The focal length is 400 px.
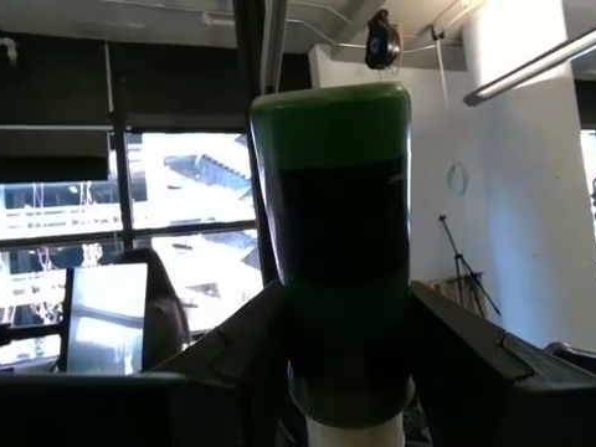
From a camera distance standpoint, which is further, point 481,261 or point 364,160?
point 481,261

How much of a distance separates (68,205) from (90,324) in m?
2.391

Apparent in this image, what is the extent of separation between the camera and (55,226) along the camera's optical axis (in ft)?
9.346

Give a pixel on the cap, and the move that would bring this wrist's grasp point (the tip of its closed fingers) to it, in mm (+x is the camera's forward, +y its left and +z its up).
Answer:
[344,354], offset (-22, 3, -9)

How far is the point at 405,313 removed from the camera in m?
0.090

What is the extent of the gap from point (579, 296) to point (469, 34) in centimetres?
215.5

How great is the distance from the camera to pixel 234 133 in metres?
3.395

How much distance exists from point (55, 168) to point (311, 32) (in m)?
2.203

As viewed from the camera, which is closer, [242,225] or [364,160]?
[364,160]

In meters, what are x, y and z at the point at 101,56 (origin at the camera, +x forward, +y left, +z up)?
(3.065, 1.487, 1.262)

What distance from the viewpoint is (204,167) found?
327.9 centimetres

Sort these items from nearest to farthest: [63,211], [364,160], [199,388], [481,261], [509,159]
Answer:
[199,388] → [364,160] → [63,211] → [509,159] → [481,261]

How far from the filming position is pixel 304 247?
8.3cm

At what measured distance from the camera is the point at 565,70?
2785 mm

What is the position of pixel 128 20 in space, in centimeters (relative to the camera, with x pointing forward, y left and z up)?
(295.5, 123.6, 148.1)

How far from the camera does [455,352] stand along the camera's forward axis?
0.072m

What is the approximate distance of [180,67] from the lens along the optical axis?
128.65 inches

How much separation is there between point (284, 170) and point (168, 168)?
129.50 inches
